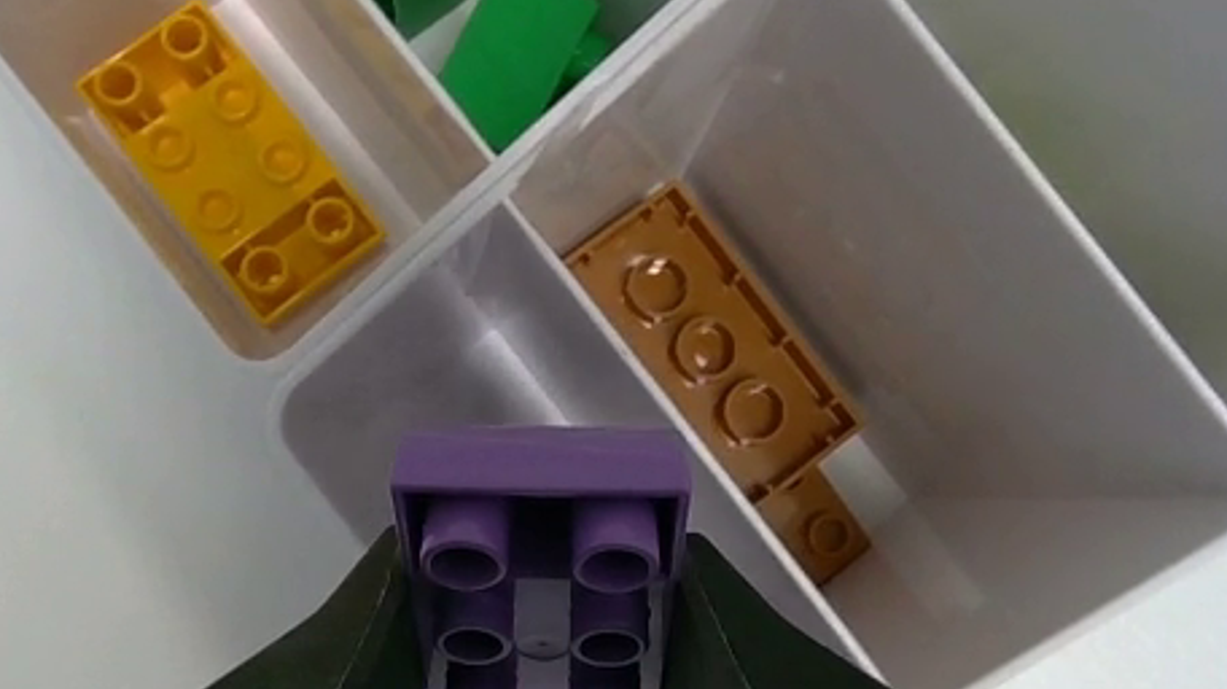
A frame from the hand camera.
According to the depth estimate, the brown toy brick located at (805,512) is 22 centimetres from the camera.
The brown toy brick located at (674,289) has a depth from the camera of 22 centimetres.
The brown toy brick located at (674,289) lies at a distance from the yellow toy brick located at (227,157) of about 9 centimetres.
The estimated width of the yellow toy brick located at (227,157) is 3 centimetres.
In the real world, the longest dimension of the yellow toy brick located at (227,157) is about 6 centimetres.
